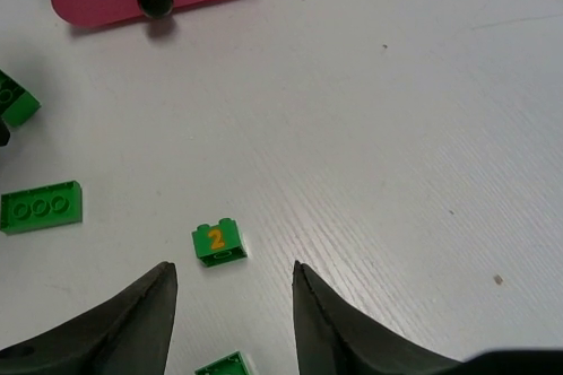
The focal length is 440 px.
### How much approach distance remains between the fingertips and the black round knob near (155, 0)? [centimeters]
30 cm

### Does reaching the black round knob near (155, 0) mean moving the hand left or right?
Left

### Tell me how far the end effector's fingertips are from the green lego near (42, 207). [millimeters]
266 mm

